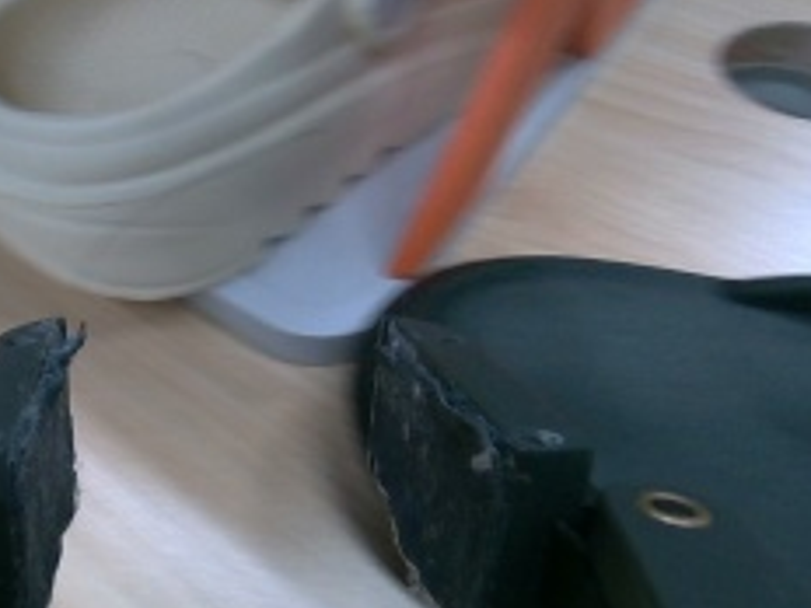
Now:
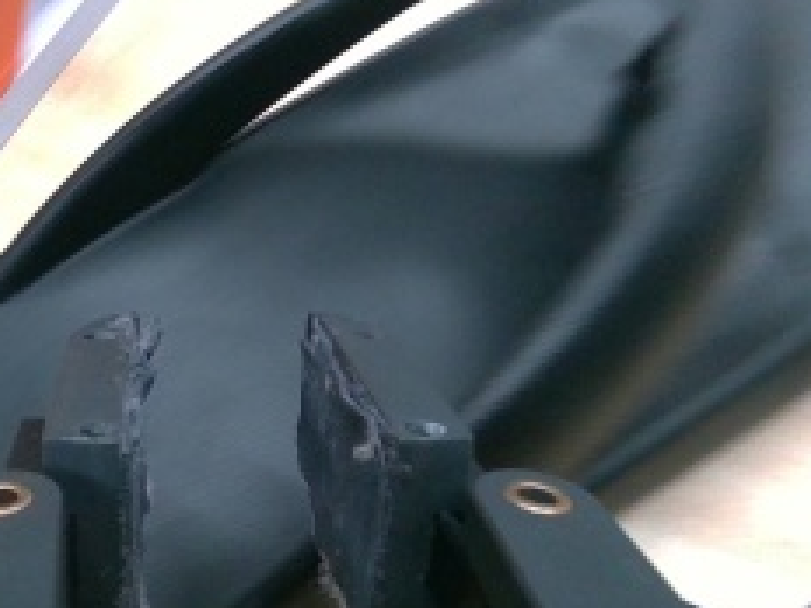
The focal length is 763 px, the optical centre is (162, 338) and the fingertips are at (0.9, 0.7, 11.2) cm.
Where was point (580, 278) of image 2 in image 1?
out of view
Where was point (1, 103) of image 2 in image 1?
[465, 219]
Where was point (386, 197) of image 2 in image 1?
out of view
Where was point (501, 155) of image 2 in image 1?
out of view
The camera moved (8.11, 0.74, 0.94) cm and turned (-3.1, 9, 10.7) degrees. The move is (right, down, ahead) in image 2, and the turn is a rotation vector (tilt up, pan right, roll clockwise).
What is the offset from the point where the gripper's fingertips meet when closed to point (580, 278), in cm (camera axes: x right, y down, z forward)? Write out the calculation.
In image 1: out of view, so can't triangulate
Depth ≈ 10.5 cm
Right of the camera = (x - centre x) × depth / focal length = (580 - 162) × 10.5 / 763 = 5.8 cm
Down from the camera = (y - centre y) × depth / focal length = (278 - 338) × 10.5 / 763 = -0.8 cm
Offset = (right, down, depth) - fingertips = (5.8, -0.8, 10.5) - (0.9, 0.7, 11.2) = (4.9, -1.5, -0.7) cm
Between the fingers? maybe
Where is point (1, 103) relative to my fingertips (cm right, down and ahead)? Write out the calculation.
In image 1: (465, 219)
Lens distortion: small
Without the rotation = (465, 219) rotated by (3.1, -9, -10.7) degrees = (307, 141)
Parallax in x = 307 - 1 = 306 px
Pixels from centre = 307 - 162 = 145 px
Depth = (focal length × move right - pixels from centre × move ahead) / parallax = (763 × 8.11 - 145 × 0.94) / 306 = (6187.93 - 136.3) / 306 = 6051.63 / 306 = 19.8 cm
Right of the camera = (x - centre x) × depth / focal length = (1 - 162) × 19.8 / 763 = -4.2 cm
Down from the camera = (y - centre y) × depth / focal length = (103 - 338) × 19.8 / 763 = -6.1 cm
Offset = (right, down, depth) - fingertips = (-4.2, -6.1, 19.8) - (0.9, 0.7, 11.2) = (-5.1, -6.8, 8.6) cm
Between the fingers? no
